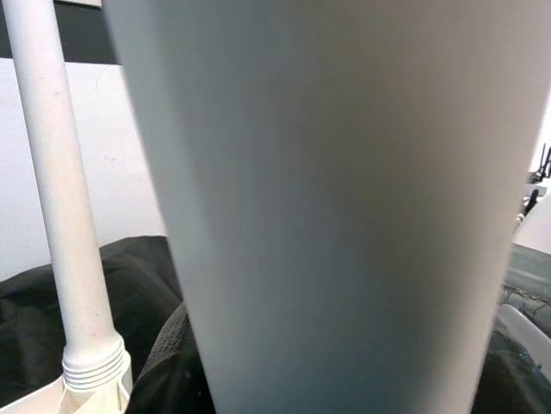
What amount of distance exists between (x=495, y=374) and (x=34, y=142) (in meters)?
0.296

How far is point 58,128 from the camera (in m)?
0.242

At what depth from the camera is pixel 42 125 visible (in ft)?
0.790

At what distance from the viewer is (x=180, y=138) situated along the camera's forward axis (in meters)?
0.052

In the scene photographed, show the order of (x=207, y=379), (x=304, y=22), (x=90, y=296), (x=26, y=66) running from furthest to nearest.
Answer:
(x=90, y=296), (x=26, y=66), (x=207, y=379), (x=304, y=22)

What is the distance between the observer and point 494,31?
4.1 cm

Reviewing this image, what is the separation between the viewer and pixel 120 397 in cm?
28.7

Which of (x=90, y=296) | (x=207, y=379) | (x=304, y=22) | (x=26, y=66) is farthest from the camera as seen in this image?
(x=90, y=296)

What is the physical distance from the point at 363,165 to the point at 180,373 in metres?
0.048

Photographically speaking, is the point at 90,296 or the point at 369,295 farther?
the point at 90,296

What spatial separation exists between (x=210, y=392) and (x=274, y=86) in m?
0.056

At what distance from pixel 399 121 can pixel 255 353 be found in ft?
0.144

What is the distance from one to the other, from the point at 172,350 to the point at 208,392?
0.010 m

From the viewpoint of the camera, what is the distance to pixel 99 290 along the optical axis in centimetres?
28.5

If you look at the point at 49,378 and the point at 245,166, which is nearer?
the point at 245,166

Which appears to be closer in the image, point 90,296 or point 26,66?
point 26,66

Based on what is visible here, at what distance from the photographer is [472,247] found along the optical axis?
0.171ft

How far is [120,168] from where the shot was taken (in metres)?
0.591

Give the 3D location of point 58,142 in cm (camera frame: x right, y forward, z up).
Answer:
(-15.7, 24.4, 4.8)

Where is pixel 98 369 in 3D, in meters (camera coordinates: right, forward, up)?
(-0.160, 0.305, -0.143)

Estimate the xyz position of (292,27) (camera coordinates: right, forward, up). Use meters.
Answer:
(0.002, 0.042, 0.023)

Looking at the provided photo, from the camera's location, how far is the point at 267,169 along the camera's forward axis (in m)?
0.048
